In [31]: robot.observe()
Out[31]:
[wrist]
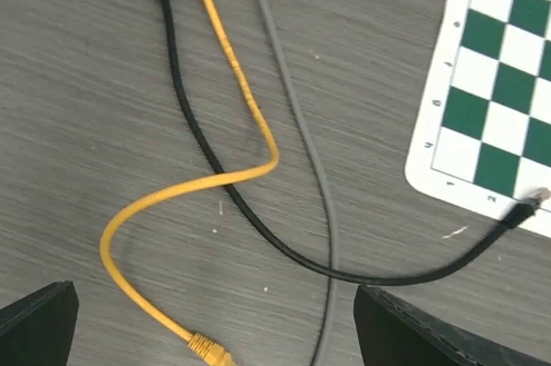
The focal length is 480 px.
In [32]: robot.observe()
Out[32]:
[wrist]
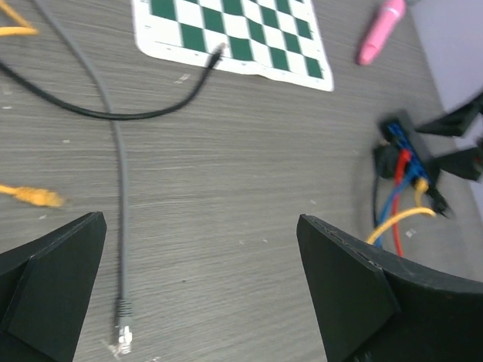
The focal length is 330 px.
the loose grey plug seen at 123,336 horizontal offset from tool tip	left 67mm
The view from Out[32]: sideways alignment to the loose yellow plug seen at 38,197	left 133mm
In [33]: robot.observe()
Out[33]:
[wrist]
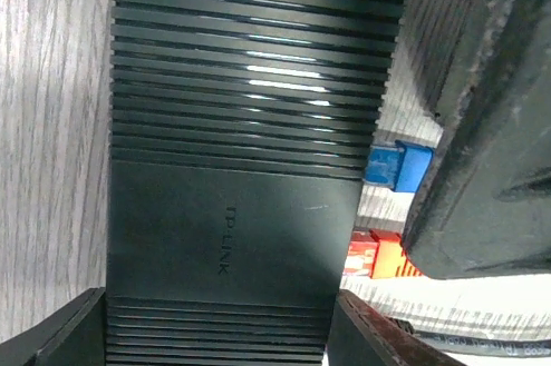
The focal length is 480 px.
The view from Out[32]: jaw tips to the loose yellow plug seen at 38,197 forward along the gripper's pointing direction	80mm
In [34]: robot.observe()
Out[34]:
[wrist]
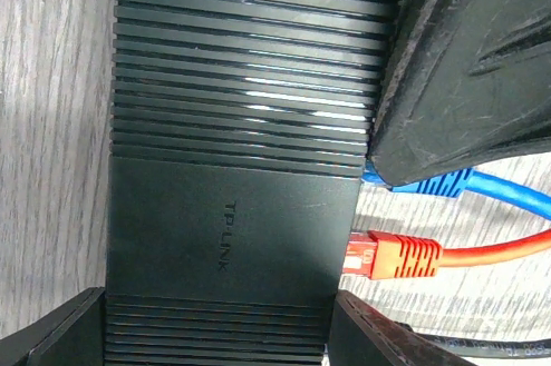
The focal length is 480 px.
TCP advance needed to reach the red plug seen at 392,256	6mm
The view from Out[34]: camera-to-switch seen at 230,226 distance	126mm
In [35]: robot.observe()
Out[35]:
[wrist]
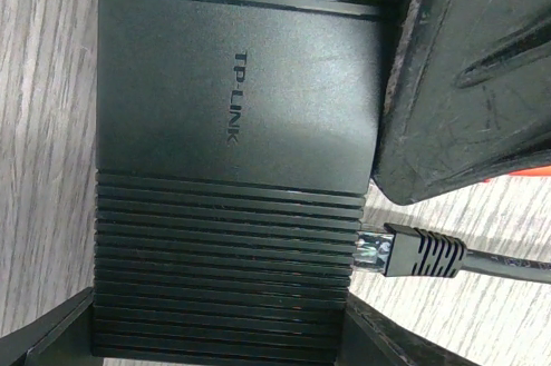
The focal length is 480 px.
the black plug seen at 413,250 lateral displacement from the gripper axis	right 55mm
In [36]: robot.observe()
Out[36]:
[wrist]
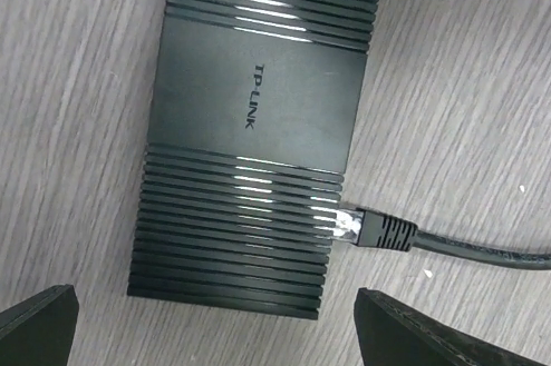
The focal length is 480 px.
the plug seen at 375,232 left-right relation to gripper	right
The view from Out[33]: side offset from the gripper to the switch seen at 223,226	right 3mm
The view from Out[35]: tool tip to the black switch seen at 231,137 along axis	6mm
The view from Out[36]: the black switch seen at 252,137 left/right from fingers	right 13mm
